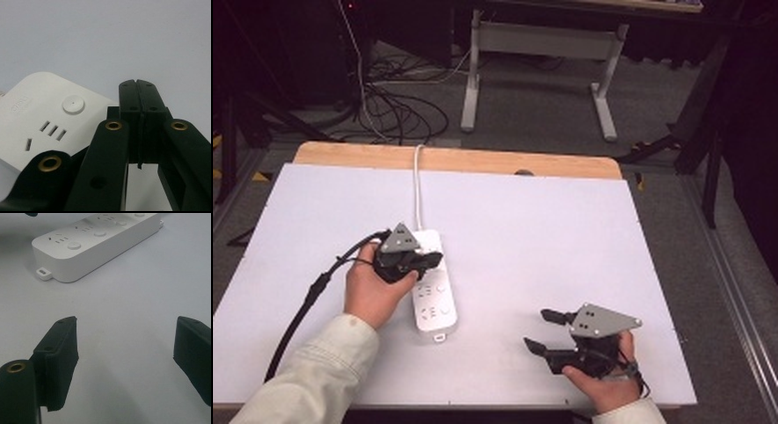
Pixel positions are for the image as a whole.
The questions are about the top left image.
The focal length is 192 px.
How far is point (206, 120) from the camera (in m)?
0.166
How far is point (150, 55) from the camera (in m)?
0.210
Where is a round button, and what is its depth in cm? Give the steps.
Pixel: (72, 105)
Opposite edges: (62, 104), (83, 104)
Size in pixels = 83 - 62 = 21 px
Actual size ≈ 1.4 cm
Depth = focal length * actual size / size in pixels = 192 * 1.4 / 21 = 12.8 cm
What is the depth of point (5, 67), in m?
0.189
